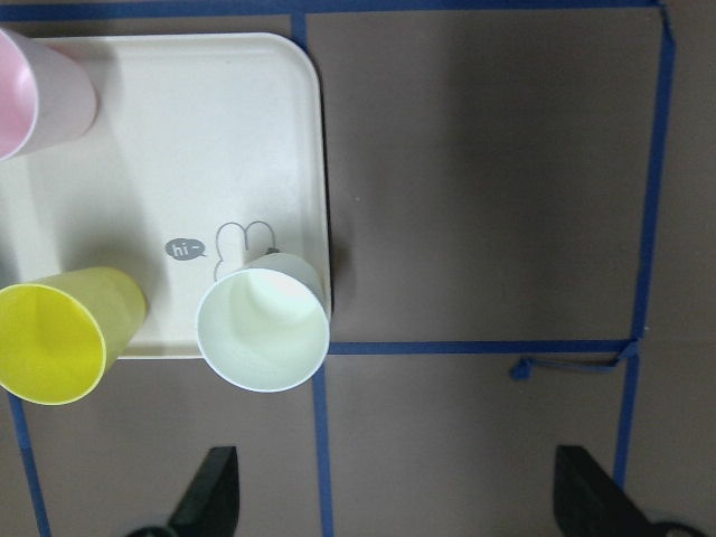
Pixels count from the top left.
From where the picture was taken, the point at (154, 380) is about 40.2 centimeters away.
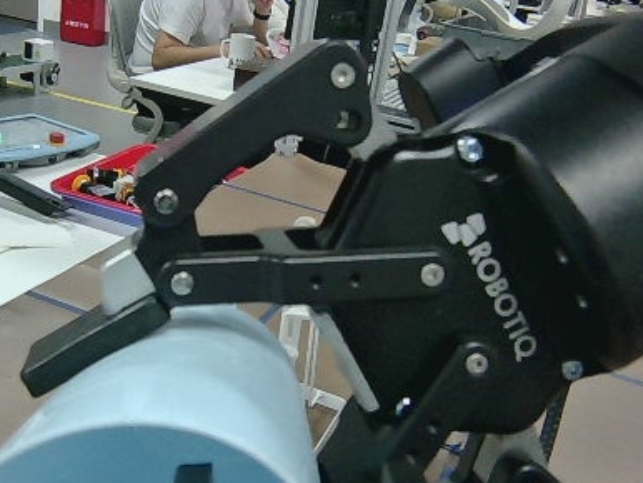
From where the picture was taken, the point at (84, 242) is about 113.9 centimeters away.
